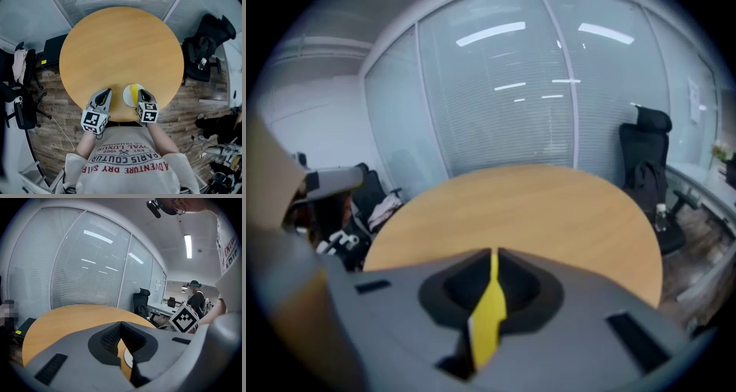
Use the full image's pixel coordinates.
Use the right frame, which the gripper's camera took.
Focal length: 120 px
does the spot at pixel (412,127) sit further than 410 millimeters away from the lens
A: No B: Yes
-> B
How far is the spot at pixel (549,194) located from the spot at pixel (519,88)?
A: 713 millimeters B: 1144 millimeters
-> A
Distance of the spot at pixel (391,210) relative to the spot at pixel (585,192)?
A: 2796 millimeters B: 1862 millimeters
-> B
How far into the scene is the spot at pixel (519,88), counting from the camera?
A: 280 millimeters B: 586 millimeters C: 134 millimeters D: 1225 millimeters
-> B
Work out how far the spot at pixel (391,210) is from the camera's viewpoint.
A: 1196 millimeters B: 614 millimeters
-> A
